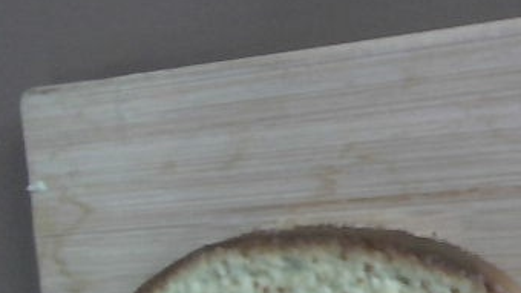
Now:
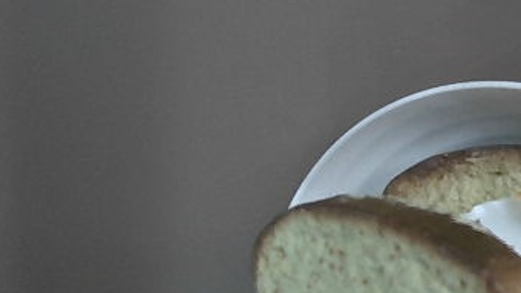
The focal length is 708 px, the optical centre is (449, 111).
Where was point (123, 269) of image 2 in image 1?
out of view
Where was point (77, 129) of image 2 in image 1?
out of view
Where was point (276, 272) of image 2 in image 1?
moved
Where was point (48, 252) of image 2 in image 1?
out of view
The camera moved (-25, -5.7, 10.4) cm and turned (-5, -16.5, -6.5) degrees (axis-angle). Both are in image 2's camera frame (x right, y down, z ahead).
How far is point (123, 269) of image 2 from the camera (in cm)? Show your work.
Same point in image 1: out of view, so can't triangulate
Estimated depth ≈ 35.5 cm
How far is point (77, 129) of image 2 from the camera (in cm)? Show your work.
Same point in image 1: out of view, so can't triangulate
Estimated depth ≈ 36.9 cm
